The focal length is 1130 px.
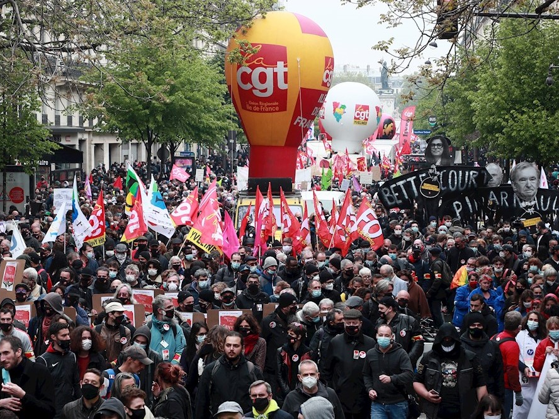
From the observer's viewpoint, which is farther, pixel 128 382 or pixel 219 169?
pixel 219 169

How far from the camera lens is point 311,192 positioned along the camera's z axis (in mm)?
30875

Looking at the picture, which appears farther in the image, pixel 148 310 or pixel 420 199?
pixel 420 199

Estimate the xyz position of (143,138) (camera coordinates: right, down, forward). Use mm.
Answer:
(-5647, -2962, 46650)

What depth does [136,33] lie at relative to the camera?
2131 centimetres

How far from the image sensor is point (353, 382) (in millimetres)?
10255

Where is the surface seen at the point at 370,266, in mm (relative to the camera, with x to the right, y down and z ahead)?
(1337, 838, 16663)

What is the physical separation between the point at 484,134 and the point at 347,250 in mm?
24927

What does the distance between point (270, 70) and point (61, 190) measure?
33.2 feet

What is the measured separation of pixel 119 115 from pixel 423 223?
22.3 meters

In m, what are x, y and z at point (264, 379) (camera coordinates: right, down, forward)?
(-0.14, 1.58, 10.50)

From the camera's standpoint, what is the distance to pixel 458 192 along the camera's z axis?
82.9 ft

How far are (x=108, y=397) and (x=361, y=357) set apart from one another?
2616 mm

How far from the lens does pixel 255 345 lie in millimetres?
10428

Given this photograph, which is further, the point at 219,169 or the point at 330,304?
the point at 219,169

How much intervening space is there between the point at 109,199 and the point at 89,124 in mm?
30796

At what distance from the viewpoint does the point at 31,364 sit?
28.8ft

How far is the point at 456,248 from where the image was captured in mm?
17995

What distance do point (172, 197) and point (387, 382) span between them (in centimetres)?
2498

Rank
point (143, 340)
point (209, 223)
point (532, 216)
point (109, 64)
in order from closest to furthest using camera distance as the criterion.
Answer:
1. point (143, 340)
2. point (209, 223)
3. point (532, 216)
4. point (109, 64)

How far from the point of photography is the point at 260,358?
10.4m

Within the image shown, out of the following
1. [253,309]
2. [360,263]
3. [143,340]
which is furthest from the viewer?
[360,263]

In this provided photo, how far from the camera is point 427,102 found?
74365mm
